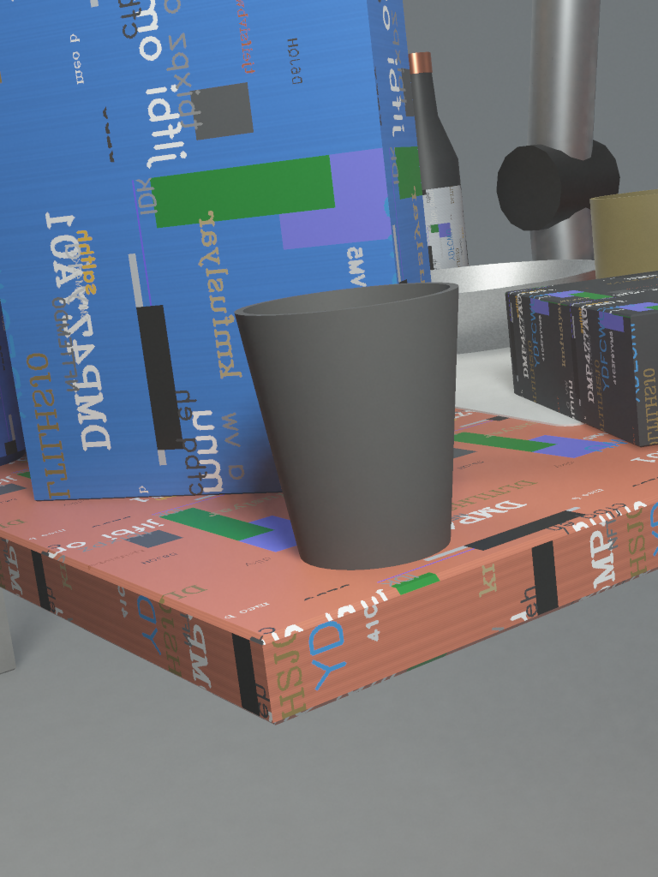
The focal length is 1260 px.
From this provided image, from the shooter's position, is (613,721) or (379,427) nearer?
(379,427)

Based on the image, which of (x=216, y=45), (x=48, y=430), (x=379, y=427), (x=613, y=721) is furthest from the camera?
(x=613, y=721)

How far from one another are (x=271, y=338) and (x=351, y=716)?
2.068 meters

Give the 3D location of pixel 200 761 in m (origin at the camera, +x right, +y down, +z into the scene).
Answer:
(-0.233, 0.587, 2.287)

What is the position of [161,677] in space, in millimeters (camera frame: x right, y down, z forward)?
(-361, 516, 2715)

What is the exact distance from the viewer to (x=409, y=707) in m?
2.409

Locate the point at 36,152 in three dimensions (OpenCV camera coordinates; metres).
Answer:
(-0.129, -0.126, 0.553)

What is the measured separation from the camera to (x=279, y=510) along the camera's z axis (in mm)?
524

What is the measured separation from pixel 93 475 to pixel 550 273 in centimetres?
56.8

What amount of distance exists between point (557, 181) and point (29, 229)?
2.041 ft

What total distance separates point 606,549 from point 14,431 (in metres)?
0.362

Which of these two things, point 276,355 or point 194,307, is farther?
point 194,307

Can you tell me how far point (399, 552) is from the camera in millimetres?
429

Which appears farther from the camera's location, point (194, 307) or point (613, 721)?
point (613, 721)

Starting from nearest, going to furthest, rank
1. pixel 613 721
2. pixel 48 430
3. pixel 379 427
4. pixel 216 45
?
pixel 379 427
pixel 216 45
pixel 48 430
pixel 613 721

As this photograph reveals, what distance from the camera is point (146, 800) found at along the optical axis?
2163 millimetres

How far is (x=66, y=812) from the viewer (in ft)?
7.072

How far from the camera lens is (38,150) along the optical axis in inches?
21.75

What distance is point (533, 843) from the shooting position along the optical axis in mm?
1879

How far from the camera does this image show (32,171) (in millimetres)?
556

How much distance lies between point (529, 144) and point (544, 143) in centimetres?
2.2

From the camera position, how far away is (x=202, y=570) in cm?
45.2

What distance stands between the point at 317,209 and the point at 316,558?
15.9cm
